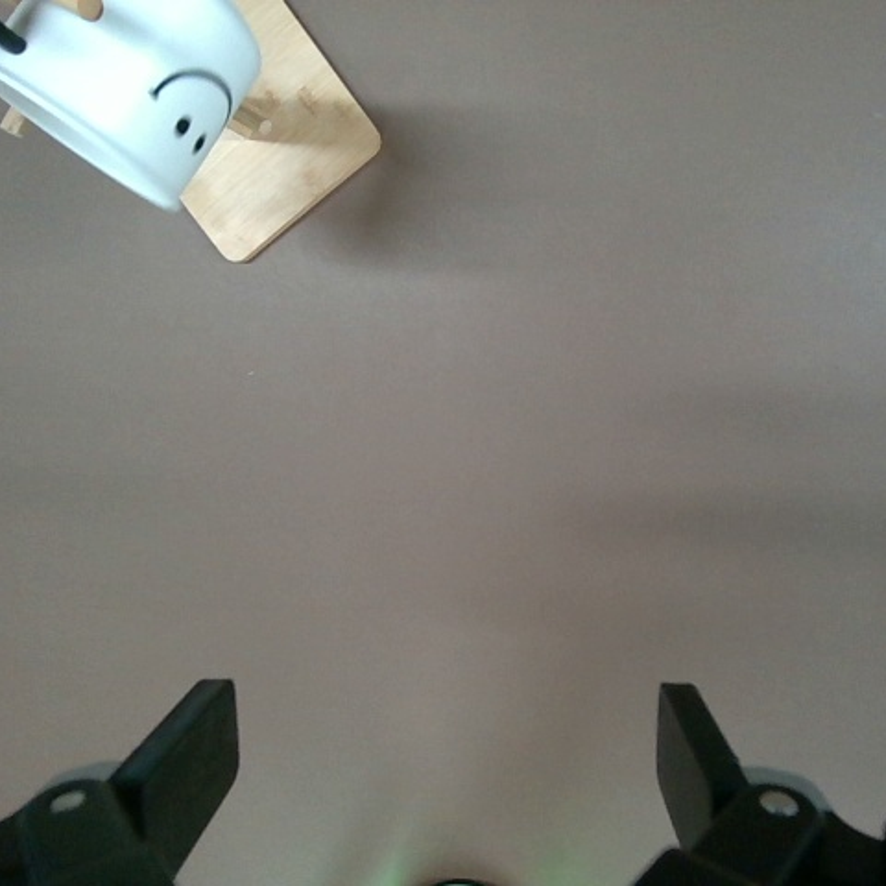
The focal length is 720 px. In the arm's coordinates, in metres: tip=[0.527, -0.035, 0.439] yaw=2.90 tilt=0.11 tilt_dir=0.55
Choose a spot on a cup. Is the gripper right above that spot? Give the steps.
Cup: at (137, 87)
Where the gripper would land: (520, 438)
Gap right in the image ≈ -0.142 m
Gap up in the image ≈ 0.189 m
Image right, in the arm's axes = (cos(yaw), sin(yaw)) = (cos(2.90), sin(2.90)) = (-0.971, 0.239)
Image up, in the arm's axes = (-sin(yaw), cos(yaw)) = (-0.239, -0.971)
Move = gap right * image right + gap up * image up = -0.142 * (-0.971, 0.239) + 0.189 * (-0.239, -0.971) = (0.093, -0.217) m
New position = tip + move = (0.527, -0.035) + (0.093, -0.217) = (0.620, -0.252) m
Length of the move = sqrt(0.093^2 + (-0.217)^2) = 0.236 m
Lined up (within 0.02 m)? 0.236 >= 0.02, so no
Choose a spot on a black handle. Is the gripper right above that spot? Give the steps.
Black handle: at (13, 41)
Where the gripper would land: (520, 438)
Gap right in the image ≈ -0.180 m
Gap up in the image ≈ 0.202 m
Image right, in the arm's axes = (cos(yaw), sin(yaw)) = (cos(2.90), sin(2.90)) = (-0.971, 0.239)
Image up, in the arm's axes = (-sin(yaw), cos(yaw)) = (-0.239, -0.971)
Move = gap right * image right + gap up * image up = -0.180 * (-0.971, 0.239) + 0.202 * (-0.239, -0.971) = (0.127, -0.239) m
New position = tip + move = (0.527, -0.035) + (0.127, -0.239) = (0.654, -0.274) m
Length of the move = sqrt(0.127^2 + (-0.239)^2) = 0.271 m
Lined up (within 0.02 m)? 0.271 >= 0.02, so no
